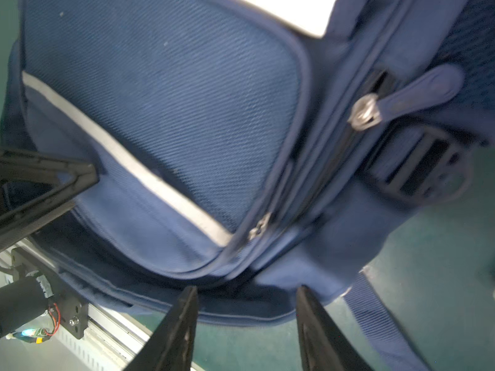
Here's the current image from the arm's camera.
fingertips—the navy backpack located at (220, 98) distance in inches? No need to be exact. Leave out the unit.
3
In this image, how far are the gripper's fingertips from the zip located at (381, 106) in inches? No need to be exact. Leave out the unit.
4
